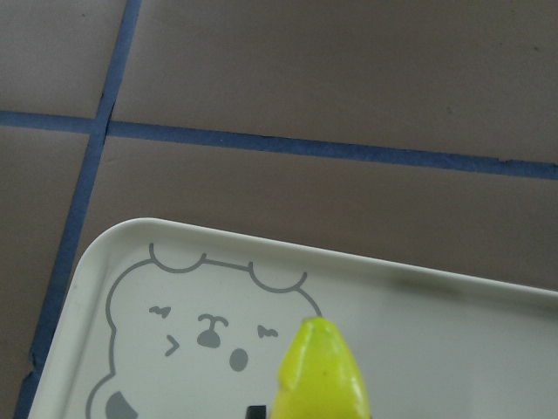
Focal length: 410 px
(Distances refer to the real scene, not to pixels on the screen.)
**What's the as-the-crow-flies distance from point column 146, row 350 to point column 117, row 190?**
It's about 3.5 inches.

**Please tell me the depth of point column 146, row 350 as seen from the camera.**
About 8.0 inches from the camera.

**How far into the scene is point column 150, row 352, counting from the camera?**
Roughly 8.0 inches.

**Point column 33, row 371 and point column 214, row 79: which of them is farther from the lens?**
Point column 214, row 79 lies farther out.

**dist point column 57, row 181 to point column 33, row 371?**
4.1 inches

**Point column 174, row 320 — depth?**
Approximately 8.2 inches.

